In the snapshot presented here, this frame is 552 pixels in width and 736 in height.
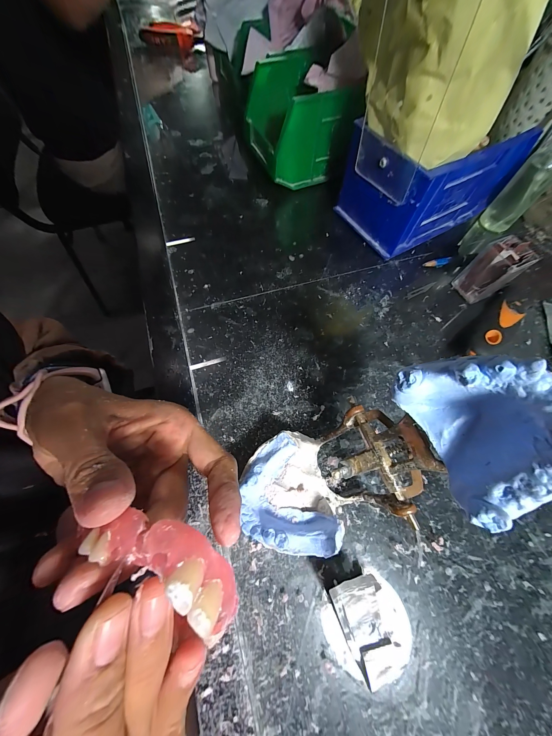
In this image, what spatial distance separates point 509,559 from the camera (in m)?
0.174

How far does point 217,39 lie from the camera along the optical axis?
0.377m

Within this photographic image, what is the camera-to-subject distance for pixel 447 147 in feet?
0.645

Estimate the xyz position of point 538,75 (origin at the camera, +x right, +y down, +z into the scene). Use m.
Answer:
(0.296, -0.330, 0.277)

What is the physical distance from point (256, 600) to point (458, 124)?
1.205ft

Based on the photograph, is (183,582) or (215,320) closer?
(183,582)

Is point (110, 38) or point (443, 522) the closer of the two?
point (443, 522)

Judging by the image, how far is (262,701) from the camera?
0.471 ft

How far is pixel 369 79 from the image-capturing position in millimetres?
217

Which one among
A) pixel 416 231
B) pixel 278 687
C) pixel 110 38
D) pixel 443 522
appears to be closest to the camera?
pixel 278 687

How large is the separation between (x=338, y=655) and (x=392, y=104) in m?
0.404

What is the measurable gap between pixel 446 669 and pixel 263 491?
152 mm

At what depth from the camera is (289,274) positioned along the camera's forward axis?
10.65 inches

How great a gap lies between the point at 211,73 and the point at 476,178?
1.699 ft

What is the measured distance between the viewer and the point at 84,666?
6.3cm

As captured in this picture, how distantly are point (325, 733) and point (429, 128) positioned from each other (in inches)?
15.91

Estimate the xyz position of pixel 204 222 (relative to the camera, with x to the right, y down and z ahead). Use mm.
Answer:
(-87, -177, 300)

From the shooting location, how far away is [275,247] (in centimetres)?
28.7

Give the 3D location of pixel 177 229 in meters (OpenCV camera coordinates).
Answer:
(-0.119, -0.166, 0.295)

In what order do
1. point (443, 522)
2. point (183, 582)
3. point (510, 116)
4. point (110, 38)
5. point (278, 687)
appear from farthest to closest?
point (110, 38) > point (510, 116) > point (443, 522) > point (278, 687) > point (183, 582)

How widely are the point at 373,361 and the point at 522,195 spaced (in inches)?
10.42

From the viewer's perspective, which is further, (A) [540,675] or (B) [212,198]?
(B) [212,198]

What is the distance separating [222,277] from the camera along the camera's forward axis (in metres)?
0.268
